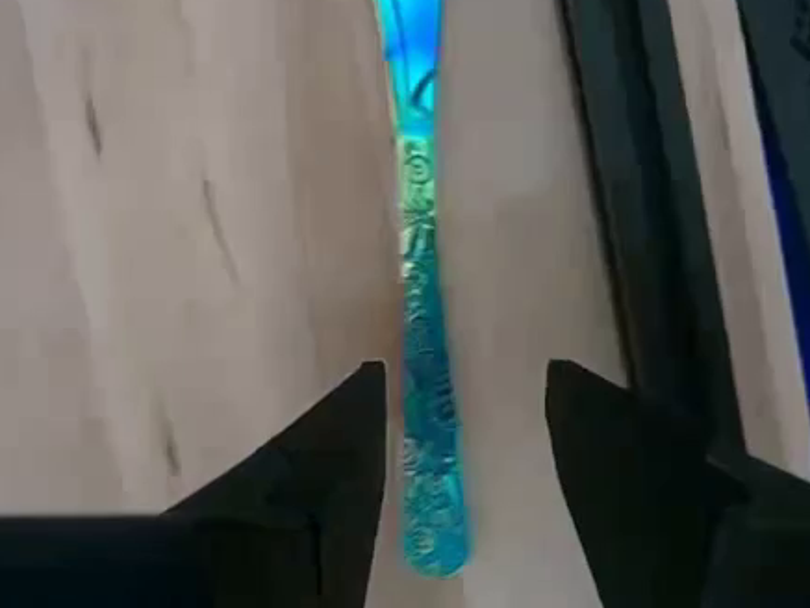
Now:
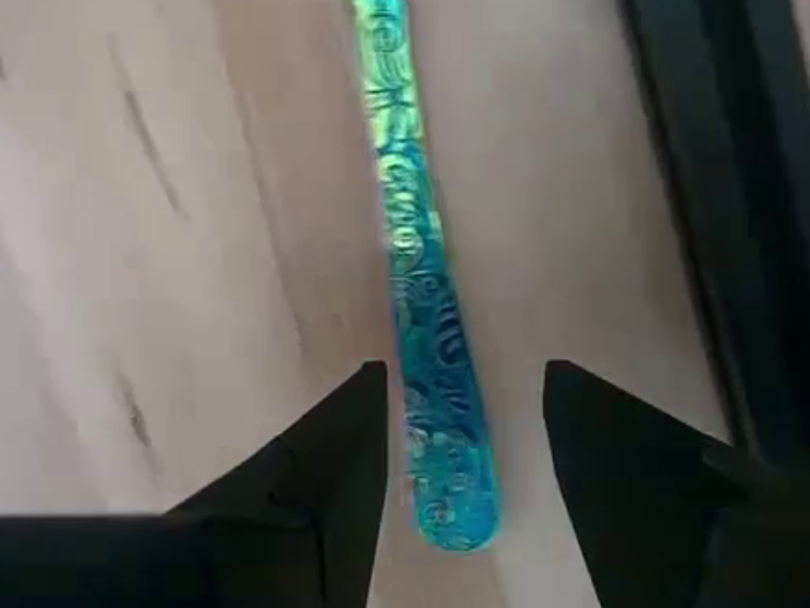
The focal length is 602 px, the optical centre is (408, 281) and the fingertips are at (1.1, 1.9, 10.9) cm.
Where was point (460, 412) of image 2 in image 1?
[446, 461]
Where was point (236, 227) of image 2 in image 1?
[277, 289]
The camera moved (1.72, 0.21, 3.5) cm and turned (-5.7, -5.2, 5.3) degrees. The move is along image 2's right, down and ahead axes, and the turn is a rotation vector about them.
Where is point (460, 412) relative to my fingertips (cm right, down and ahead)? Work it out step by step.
In image 1: (446, 461)
Lens distortion: small
With the camera's turn undone = (446, 461) rotated by (5.7, 5.2, -5.3) degrees = (513, 392)
Disparity in x = 513 - 460 = 53 px
Pixels from centre = 513 - 408 = 105 px
Depth = (focal length * move right - pixels from centre * move ahead) / disparity = (602 * 1.72 - 105 * 3.5) / 53 = (1035.44 - 367.5) / 53 = 667.94 / 53 = 12.6 cm
Right of the camera = (x - centre x) * depth / focal length = (460 - 408) * 12.6 / 602 = 1.1 cm
Down from the camera = (y - centre y) * depth / focal length = (412 - 281) * 12.6 / 602 = 2.7 cm
From the fingertips = (right, down, depth) - fingertips = (1.1, 2.7, 12.6) - (1.1, 1.9, 10.9) = (0.0, 0.8, 1.7) cm
Between the fingers? maybe
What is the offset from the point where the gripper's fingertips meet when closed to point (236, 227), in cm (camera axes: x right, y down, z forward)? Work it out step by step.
In image 1: (277, 289)
Lens distortion: small
With the camera's turn undone = (277, 289) rotated by (5.7, 5.2, -5.3) degrees = (331, 239)
Disparity in x = 331 - 236 = 95 px
Pixels from centre = 331 - 408 = -77 px
Depth = (focal length * move right - pixels from centre * move ahead) / disparity = (602 * 1.72 - (-77) * 3.5) / 95 = (1035.44 - (-269.5)) / 95 = 1304.94 / 95 = 13.7 cm
Right of the camera = (x - centre x) * depth / focal length = (236 - 408) * 13.7 / 602 = -3.9 cm
Down from the camera = (y - centre y) * depth / focal length = (227 - 281) * 13.7 / 602 = -1.2 cm
From the fingertips = (right, down, depth) - fingertips = (-3.9, -1.2, 13.7) - (1.1, 1.9, 10.9) = (-5.0, -3.1, 2.8) cm
Between the fingers? no
